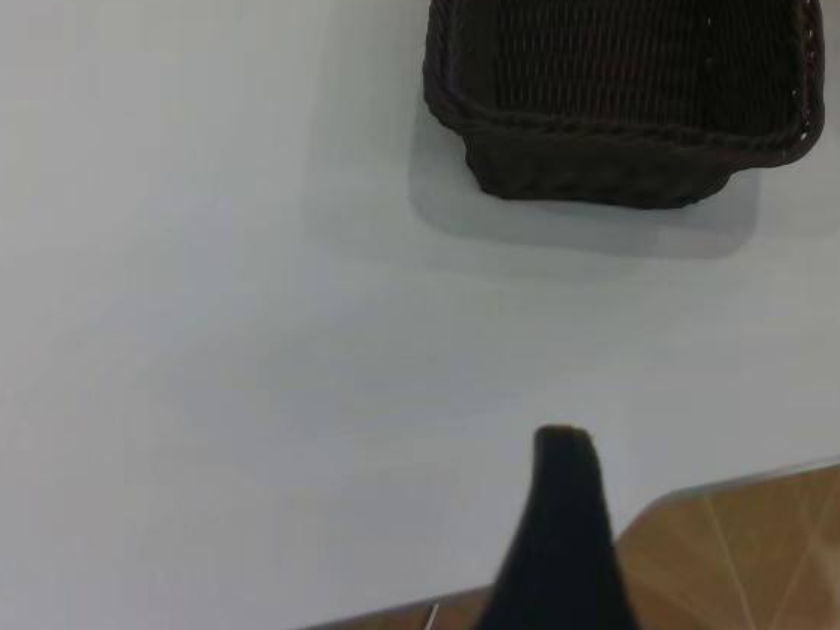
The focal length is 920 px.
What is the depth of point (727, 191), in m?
0.550
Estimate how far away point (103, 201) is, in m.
0.543
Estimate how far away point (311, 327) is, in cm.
50.7
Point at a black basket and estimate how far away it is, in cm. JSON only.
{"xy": [632, 58], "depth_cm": 58.9}
